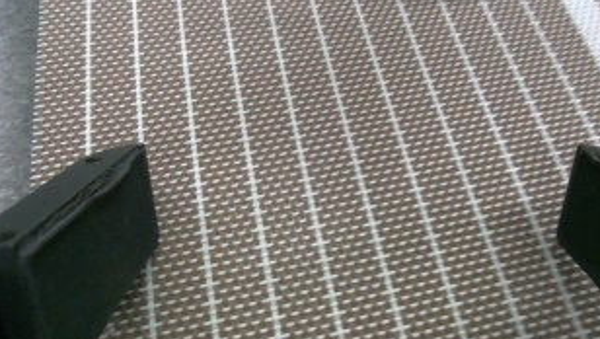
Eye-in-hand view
- Checking: how far is the point at 548,24 from my camera right now?
- 12.0 cm
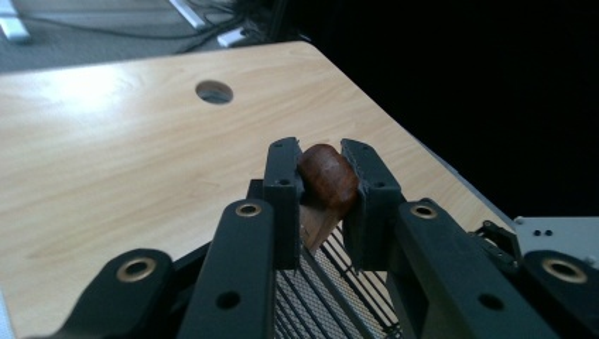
- Checking: how far is the point at 232,233 from my camera right now?
- 6.6 cm
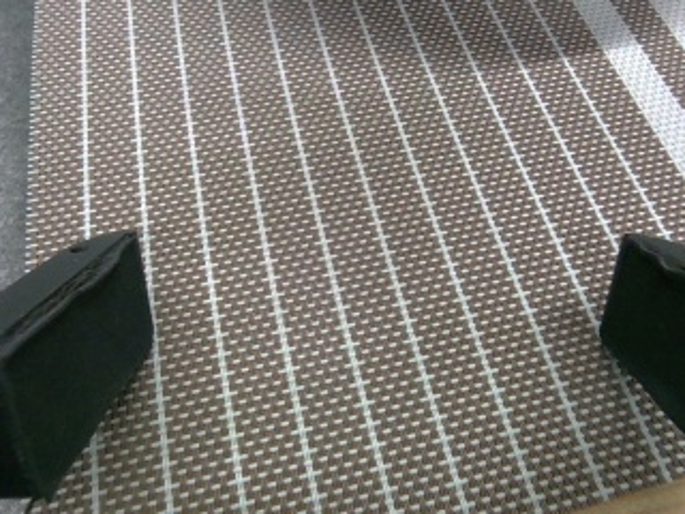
- Checking: how far is the point at 448,339 from my camera right now?
- 9.5 cm
